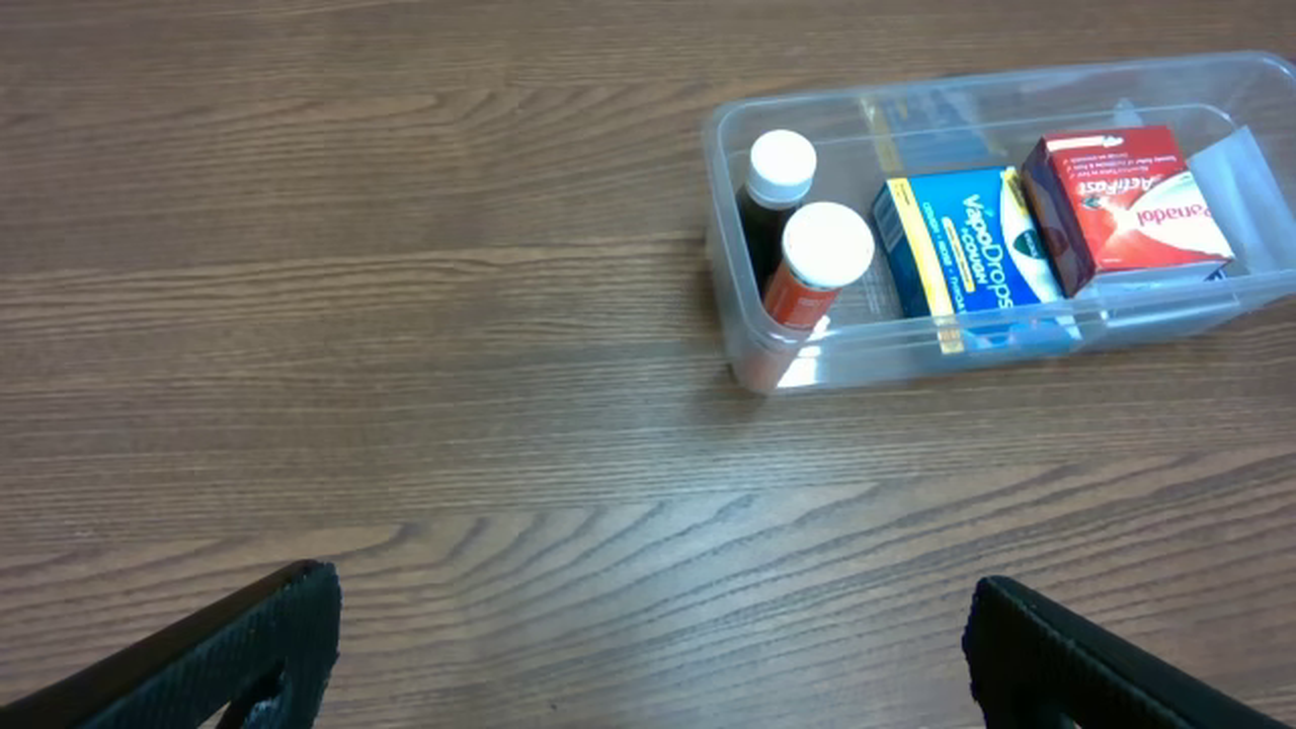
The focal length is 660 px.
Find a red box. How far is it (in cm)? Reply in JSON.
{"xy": [1130, 233], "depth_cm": 33.3}
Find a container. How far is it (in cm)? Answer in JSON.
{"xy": [960, 122], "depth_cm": 35.5}
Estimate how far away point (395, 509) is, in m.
0.34
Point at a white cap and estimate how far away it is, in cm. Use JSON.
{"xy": [831, 246], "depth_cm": 24.6}
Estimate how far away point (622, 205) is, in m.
0.41
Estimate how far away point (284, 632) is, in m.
0.08
